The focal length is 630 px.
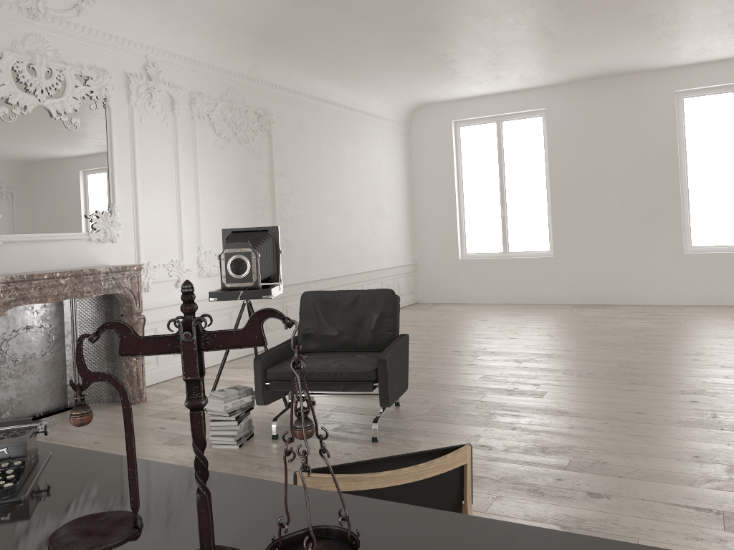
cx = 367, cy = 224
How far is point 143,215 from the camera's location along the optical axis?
21.0 ft

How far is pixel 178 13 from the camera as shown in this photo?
6.56m

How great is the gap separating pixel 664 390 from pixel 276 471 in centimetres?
330

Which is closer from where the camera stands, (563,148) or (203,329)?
(203,329)

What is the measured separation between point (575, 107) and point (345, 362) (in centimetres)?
807

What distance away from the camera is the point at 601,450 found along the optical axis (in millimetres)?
3938

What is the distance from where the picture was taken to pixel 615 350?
691 cm

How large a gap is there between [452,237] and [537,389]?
6.65 m

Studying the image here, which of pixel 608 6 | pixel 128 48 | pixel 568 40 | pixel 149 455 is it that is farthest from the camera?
pixel 568 40

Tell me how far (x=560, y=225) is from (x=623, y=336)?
3.60 metres

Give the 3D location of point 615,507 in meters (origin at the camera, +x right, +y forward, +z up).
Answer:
(1.24, 3.15, -1.41)

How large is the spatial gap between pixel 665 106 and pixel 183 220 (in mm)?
7854

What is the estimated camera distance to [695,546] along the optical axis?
274cm

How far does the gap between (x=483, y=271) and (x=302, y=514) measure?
10.7 meters

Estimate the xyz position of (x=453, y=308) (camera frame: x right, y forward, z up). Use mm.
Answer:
(1527, 11205, -1486)

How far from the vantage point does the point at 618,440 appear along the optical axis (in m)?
4.11

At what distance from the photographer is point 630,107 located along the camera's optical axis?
1050 centimetres

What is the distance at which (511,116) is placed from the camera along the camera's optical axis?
11.6 m

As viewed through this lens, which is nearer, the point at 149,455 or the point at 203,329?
the point at 203,329

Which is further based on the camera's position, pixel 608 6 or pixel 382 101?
pixel 382 101

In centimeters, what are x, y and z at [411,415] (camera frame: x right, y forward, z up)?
(34, 490, -147)

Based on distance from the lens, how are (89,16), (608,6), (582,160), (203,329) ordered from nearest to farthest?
1. (203,329)
2. (89,16)
3. (608,6)
4. (582,160)

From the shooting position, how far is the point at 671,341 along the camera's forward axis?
7264mm
